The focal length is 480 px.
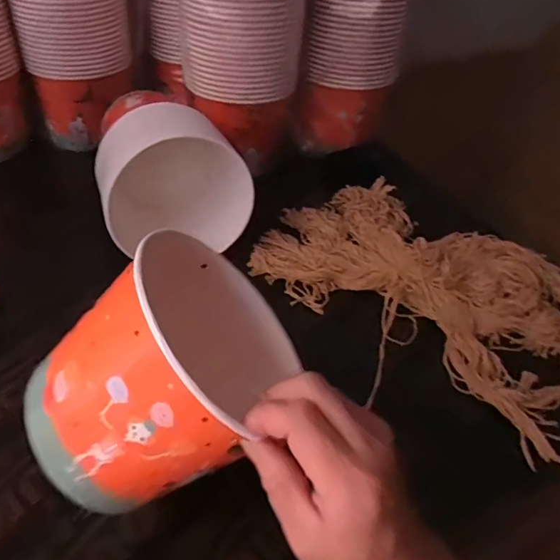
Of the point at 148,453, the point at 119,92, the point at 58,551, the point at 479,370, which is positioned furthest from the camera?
the point at 119,92

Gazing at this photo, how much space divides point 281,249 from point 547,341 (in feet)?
0.96

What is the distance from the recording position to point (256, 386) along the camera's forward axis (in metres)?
0.36

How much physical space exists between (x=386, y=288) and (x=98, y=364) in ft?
1.20

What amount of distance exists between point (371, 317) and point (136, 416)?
32.8 centimetres

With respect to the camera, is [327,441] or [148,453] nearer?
[327,441]

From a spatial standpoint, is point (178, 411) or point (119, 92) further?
point (119, 92)

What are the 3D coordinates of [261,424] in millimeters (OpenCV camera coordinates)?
(-11, 76, 267)

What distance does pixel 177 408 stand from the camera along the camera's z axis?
26.6 cm

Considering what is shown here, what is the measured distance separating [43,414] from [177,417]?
105 mm

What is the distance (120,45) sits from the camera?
66.2 centimetres

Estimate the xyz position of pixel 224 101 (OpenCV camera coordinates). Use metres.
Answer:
(-0.076, -0.245, 0.625)

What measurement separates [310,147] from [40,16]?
44.3 cm

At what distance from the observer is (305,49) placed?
2.182 feet

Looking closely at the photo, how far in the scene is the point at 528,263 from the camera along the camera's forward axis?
0.57m

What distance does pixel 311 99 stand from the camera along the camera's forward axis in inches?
27.82

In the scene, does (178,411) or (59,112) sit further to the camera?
(59,112)

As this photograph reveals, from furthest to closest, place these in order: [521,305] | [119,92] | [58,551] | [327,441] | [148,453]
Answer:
[119,92]
[521,305]
[58,551]
[148,453]
[327,441]

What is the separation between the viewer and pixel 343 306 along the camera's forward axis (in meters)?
0.55

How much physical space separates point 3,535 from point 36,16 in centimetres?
61.8

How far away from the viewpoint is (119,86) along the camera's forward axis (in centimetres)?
69.0

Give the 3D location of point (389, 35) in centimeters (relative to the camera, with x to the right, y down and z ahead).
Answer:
(15.0, -33.7, 64.1)

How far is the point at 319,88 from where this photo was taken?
691mm
